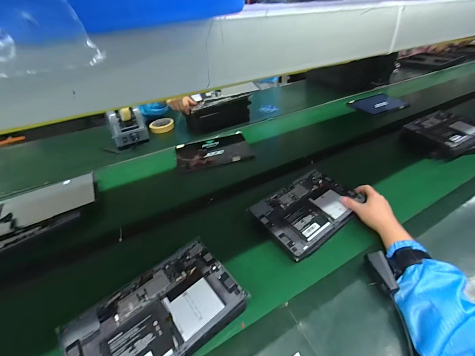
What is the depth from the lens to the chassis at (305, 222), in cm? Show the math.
Opposite edges: (294, 260), (362, 197)
True size across the view ≈ 23.1 cm
Size in pixels = sqrt((362 - 294)^2 + (260 - 197)^2) = 93 px
Focal length ≈ 250 px
Distance from the camera = focal length * true size / size in pixels = 250 * 23.1 / 93 = 62.1 cm
